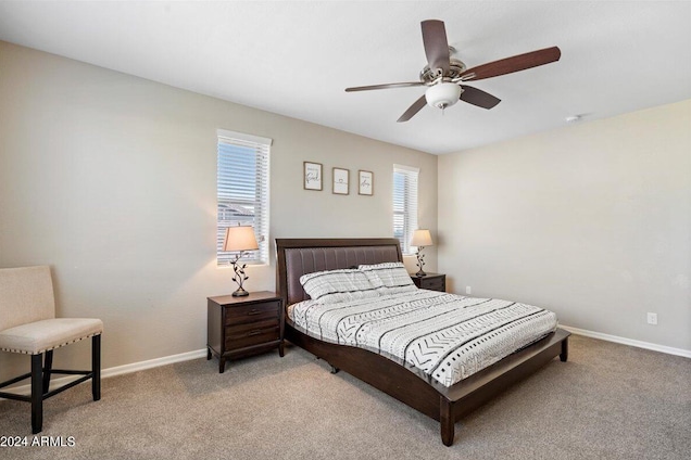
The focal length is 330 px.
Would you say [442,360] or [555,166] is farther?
[555,166]

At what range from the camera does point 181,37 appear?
2403 millimetres

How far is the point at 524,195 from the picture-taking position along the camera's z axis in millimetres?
4747

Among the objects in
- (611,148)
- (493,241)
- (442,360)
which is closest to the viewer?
(442,360)

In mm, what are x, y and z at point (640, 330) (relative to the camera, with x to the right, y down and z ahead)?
(3378, 1151, 3753)

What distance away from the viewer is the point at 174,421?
2197 millimetres

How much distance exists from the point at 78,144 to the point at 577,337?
5645 millimetres

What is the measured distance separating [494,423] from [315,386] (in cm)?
135

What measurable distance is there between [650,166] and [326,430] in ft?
14.4

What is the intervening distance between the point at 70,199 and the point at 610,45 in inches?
174

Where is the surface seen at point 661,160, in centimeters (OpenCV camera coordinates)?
(350, -78, 364)

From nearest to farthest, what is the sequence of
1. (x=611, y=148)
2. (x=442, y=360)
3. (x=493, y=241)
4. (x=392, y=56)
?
(x=442, y=360) < (x=392, y=56) < (x=611, y=148) < (x=493, y=241)

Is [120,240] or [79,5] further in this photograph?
[120,240]

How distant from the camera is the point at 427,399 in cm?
210

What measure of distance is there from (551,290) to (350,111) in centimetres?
359

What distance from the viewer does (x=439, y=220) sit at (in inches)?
231

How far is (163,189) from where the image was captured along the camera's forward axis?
3.15m

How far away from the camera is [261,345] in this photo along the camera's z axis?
3.21 m

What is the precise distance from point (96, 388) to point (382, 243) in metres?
3.58

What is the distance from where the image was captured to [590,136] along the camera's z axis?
412cm

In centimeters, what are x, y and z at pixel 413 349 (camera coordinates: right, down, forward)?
(46, 81, 221)

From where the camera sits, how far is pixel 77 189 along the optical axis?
2747mm
